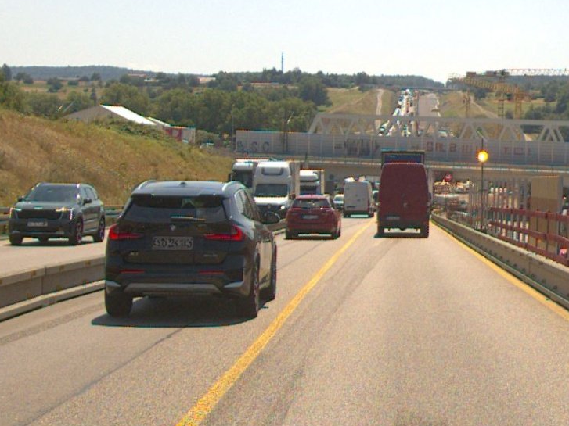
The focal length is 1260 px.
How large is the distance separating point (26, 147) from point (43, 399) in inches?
2641

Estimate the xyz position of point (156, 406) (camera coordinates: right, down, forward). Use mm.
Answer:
(-920, 1333, 9341)

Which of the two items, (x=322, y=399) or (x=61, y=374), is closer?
(x=322, y=399)

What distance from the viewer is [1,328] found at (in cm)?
1451

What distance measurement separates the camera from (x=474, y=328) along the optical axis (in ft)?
48.2

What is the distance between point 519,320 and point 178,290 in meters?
4.27

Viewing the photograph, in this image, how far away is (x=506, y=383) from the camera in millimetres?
10311

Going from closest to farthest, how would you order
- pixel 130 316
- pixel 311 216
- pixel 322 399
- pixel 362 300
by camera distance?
pixel 322 399 < pixel 130 316 < pixel 362 300 < pixel 311 216

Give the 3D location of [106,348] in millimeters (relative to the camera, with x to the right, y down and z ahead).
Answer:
(-1716, 1261, 12638)

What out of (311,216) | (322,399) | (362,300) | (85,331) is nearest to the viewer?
(322,399)

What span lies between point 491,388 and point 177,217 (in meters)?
5.54

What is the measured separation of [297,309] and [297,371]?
5.90m

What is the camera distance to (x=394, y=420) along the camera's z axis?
28.7 feet

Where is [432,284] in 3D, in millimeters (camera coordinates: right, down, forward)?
(2569, 1176, 21829)

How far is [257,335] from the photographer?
13764mm

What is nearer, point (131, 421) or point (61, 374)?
point (131, 421)

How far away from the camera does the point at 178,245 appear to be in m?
14.6

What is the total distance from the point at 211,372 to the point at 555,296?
943 centimetres

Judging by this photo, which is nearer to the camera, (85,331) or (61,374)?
(61,374)

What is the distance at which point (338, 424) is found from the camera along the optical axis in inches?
332

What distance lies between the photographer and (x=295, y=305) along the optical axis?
17459 millimetres

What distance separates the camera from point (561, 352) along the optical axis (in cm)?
1247

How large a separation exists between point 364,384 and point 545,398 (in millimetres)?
1501
